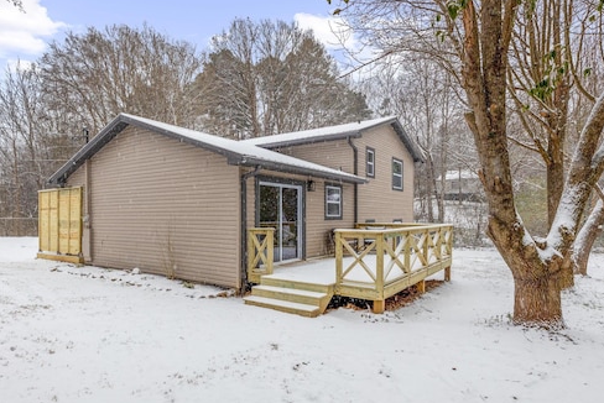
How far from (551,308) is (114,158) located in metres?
10.6

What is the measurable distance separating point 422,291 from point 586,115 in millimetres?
7490

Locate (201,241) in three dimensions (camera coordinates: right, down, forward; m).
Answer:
(-2.30, 0.92, 8.51)

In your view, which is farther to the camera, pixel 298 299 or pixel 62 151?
pixel 62 151

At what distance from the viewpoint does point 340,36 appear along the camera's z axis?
266 inches

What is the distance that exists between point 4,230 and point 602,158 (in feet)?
80.8

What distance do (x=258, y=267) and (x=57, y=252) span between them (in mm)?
7882

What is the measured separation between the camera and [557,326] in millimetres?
5504

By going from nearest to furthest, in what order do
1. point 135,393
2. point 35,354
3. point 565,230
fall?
1. point 135,393
2. point 35,354
3. point 565,230

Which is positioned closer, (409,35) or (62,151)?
(409,35)

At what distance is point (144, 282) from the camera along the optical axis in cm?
870

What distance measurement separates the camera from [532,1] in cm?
266

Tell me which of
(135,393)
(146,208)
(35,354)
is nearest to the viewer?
(135,393)

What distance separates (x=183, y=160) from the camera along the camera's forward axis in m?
8.87

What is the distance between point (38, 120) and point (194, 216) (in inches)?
729

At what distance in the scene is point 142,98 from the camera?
2005cm

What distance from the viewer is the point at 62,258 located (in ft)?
38.3

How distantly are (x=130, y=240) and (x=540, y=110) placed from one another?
1019 centimetres

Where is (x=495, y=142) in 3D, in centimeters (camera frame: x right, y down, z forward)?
(275, -83, 546)

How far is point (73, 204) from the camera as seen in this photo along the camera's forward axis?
11482mm

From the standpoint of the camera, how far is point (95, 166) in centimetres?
1108

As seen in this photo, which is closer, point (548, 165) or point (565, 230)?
point (565, 230)

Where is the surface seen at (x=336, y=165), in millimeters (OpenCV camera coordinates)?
(1104, -1179, 12451)
